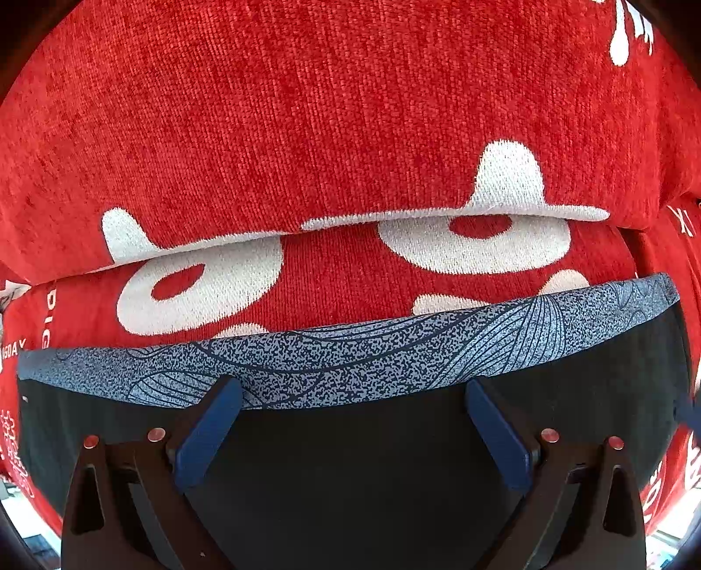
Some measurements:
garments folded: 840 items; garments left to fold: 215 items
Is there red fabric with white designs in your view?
Yes, there is.
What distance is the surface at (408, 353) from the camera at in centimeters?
12.0
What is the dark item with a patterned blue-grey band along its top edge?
It looks like a black garment, probably a pair of pants or shorts with a patterned waistband.
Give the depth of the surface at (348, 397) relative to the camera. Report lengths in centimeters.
11.8
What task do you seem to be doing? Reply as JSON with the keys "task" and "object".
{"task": "handling or folding clothing", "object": "black garment"}
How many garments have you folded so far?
840 items
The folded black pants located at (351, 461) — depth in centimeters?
10.6
